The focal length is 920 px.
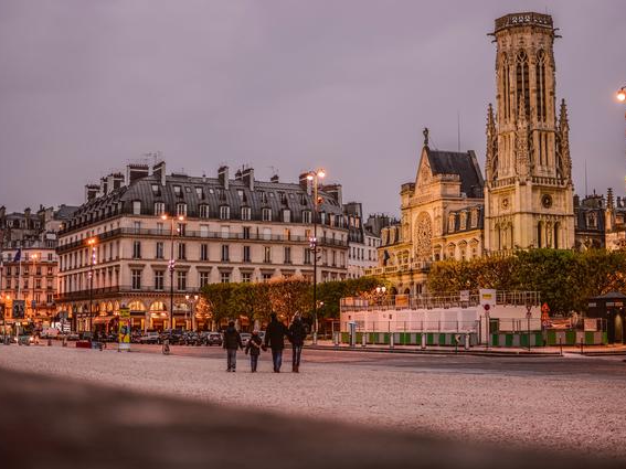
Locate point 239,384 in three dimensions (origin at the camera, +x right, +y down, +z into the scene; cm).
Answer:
(-168, 341, 2093)

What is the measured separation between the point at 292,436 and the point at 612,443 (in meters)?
8.01

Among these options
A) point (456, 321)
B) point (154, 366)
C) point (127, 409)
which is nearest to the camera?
point (127, 409)

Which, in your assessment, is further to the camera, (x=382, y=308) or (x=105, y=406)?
(x=382, y=308)

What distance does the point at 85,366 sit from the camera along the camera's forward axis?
2850 cm

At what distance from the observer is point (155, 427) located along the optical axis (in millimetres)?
3518

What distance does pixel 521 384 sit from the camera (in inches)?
847

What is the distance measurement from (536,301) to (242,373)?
49.3 meters

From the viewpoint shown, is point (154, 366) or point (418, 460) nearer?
point (418, 460)

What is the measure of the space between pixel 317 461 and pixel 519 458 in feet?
2.28

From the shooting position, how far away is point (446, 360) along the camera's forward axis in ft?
137

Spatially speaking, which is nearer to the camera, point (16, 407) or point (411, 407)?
point (16, 407)

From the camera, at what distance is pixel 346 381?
22131mm

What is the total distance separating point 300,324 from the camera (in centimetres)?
2883

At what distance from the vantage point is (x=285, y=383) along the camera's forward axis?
2156 centimetres

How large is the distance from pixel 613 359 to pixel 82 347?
118 ft

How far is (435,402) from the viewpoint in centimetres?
1605

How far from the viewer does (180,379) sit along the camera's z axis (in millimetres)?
21730

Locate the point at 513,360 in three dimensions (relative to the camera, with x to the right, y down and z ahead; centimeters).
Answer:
(914, 573, 4197)

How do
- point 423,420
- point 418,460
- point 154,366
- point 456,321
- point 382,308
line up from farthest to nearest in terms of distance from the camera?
point 382,308 > point 456,321 > point 154,366 > point 423,420 > point 418,460

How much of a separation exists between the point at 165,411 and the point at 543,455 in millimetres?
1471

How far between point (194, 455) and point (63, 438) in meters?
0.70

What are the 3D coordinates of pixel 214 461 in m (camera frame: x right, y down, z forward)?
(-0.34, 0.80, 3.23)
